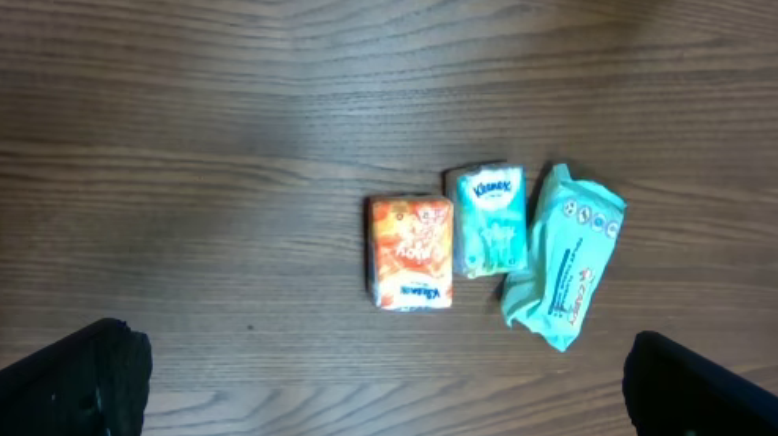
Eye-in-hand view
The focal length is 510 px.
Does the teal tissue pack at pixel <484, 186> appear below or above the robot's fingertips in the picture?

Above.

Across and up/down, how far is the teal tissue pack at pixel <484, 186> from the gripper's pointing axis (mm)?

Right: 66 millimetres, then down: 87 millimetres.

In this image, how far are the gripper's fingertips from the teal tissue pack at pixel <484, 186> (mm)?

~255 millimetres.

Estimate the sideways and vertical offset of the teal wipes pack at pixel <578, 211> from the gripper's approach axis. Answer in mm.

Right: 140 millimetres, then down: 116 millimetres.

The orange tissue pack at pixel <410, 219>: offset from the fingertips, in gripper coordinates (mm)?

Right: 17 millimetres, then down: 100 millimetres, then forward: 210 millimetres.

